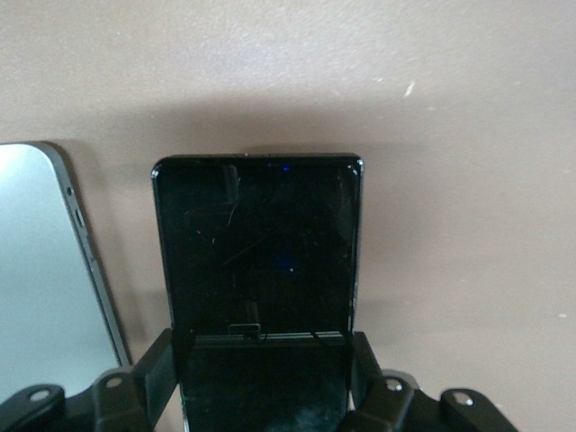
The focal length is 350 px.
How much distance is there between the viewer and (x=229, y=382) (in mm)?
137

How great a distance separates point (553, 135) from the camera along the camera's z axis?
14.2 centimetres

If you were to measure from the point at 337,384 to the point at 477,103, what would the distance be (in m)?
0.125

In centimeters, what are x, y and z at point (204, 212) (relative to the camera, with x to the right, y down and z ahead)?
(-2.9, -0.2, 11.6)

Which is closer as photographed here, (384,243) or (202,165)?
(202,165)

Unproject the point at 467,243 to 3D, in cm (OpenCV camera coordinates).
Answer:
(8.1, 1.2, 15.8)

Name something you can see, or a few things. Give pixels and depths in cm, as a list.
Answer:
- phone (256,247): 12.0 cm

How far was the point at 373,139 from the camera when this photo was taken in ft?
0.466

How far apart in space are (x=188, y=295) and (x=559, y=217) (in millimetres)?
162

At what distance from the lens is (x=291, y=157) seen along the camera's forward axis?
11.3 centimetres

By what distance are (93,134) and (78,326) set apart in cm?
9.2

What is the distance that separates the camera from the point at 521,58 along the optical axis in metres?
0.132

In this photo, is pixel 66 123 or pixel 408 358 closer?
pixel 66 123

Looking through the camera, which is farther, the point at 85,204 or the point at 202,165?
the point at 85,204

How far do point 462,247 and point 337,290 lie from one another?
0.071m

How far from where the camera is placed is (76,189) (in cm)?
14.9

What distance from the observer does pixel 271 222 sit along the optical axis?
0.386ft

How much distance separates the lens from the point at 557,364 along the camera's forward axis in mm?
181
